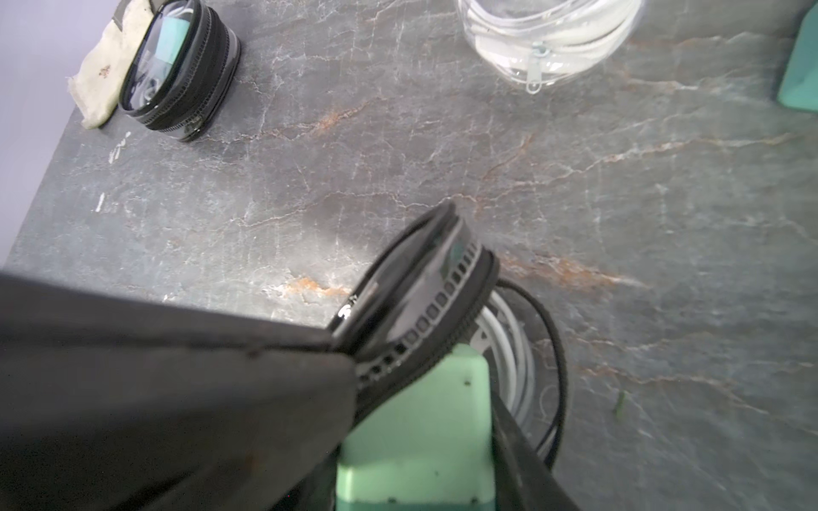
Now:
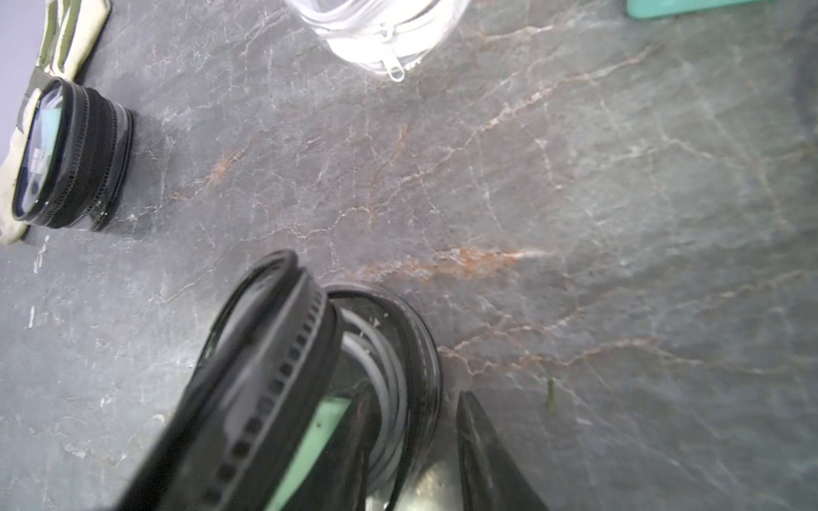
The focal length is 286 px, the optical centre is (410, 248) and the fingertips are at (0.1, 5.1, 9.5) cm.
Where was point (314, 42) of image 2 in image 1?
[450, 31]
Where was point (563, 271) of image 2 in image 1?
[656, 305]
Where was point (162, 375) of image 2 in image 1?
[232, 290]
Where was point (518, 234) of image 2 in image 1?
[620, 262]
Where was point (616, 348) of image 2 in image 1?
[690, 381]
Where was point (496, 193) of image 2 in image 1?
[607, 220]
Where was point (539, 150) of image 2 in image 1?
[657, 194]
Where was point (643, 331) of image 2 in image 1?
[720, 374]
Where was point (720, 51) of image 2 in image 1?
out of view
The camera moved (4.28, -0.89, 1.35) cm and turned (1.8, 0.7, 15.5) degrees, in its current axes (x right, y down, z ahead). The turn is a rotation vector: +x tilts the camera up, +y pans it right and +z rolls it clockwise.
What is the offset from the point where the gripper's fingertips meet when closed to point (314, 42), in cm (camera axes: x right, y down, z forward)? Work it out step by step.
Same point in image 1: (450, 31)
Lens distortion: small
With the camera's turn undone = (450, 31) rotated by (-1.8, -0.7, -15.5) degrees = (389, 43)
Shift in x = 389 − 314 = 75 px
Pixels from centre = 389 − 410 = -21 px
Depth = (focal length × move right − pixels from centre × move ahead) ÷ shift = (286 × 4.28 − (-21) × 1.35) ÷ 75 = (1224.08 − (-28.35)) ÷ 75 = 1252.43 ÷ 75 = 16.7 cm
Right of the camera ≈ -5.7 cm
Down from the camera ≈ -11.2 cm
From the fingertips = (right, down, depth) − fingertips = (-5.7, -11.2, 16.7) − (0.1, 5.1, 9.5) = (-5.8, -16.3, 7.2) cm
If I closed now, would that point be between the fingertips? no
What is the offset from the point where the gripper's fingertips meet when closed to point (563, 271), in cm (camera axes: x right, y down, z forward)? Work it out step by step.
Same point in image 1: (656, 305)
Lens distortion: small
With the camera's turn undone = (656, 305) rotated by (-1.8, -0.7, -15.5) degrees = (658, 247)
Shift in x = 658 − 563 = 95 px
Pixels from centre = 658 − 410 = 248 px
Depth = (focal length × move right − pixels from centre × move ahead) ÷ shift = (286 × 4.28 − 248 × 1.35) ÷ 95 = (1224.08 − 334.8) ÷ 95 = 889.28 ÷ 95 = 9.4 cm
Right of the camera = (x − centre x) × depth ÷ focal length = (563 − 410) × 9.4 ÷ 286 = 5.0 cm
Down from the camera = (y − centre y) × depth ÷ focal length = (271 − 248) × 9.4 ÷ 286 = 0.8 cm
From the fingertips = (right, down, depth) − fingertips = (5.0, 0.8, 9.4) − (0.1, 5.1, 9.5) = (4.9, -4.3, -0.1) cm
If I closed now, would that point be between the fingertips? no
